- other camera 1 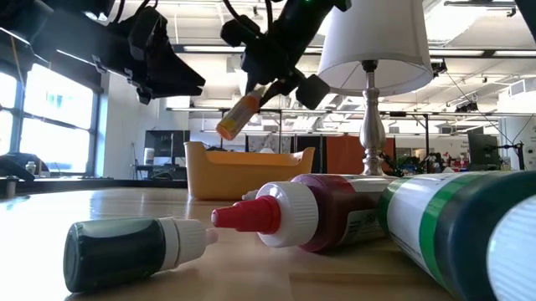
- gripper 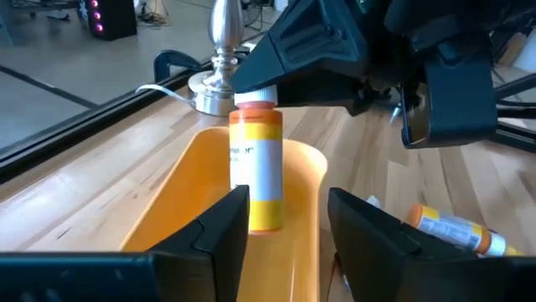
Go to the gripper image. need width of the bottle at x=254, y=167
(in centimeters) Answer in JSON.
{"result_cm": 3.2}
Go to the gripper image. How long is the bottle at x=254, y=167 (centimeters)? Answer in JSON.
{"result_cm": 8.2}
